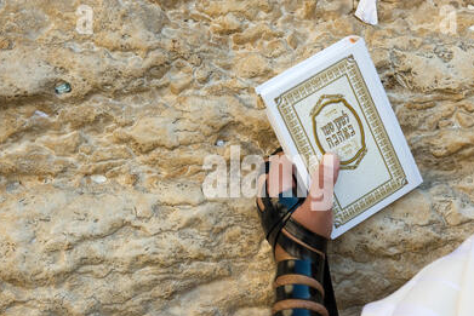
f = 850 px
[request] Estimate the distance between the camera and the white book cover at (343, 128). Give it in centimetres. Round it.
[reply] approximately 90 cm
[request] What's the camera's distance to the point at (252, 38) (centimetres)? Round it.
[reply] approximately 95 cm
[request] Can you estimate how far the white book cover at (343, 128) is from the point at (281, 254) (centimetres)? Round it.
[reply] approximately 15 cm
